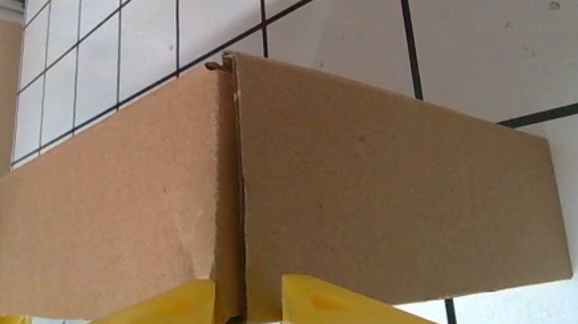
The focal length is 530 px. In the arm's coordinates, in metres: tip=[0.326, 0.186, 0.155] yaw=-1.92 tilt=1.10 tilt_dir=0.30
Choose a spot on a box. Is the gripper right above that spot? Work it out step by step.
Box: at (257, 170)
Going straight down, the gripper lands at: (251, 306)
Gap right in the picture ≈ 0.003 m
Gap up in the picture ≈ 0.024 m
Picture right, in the arm's axes = (cos(yaw), sin(yaw)) = (cos(-1.92), sin(-1.92)) = (-0.342, -0.940)
Picture up, in the arm's axes = (-sin(yaw), cos(yaw)) = (0.940, -0.342)
Move = gap right · picture right + gap up · picture up = 0.003 · (-0.342, -0.940) + 0.024 · (0.940, -0.342) = (0.022, -0.011) m
New position = tip + move = (0.326, 0.186) + (0.022, -0.011) = (0.348, 0.175) m
Distance to move = √(0.022² + (-0.011)²) = 0.025 m
Lined up (within 0.02 m)? 0.025 ≥ 0.02, so no
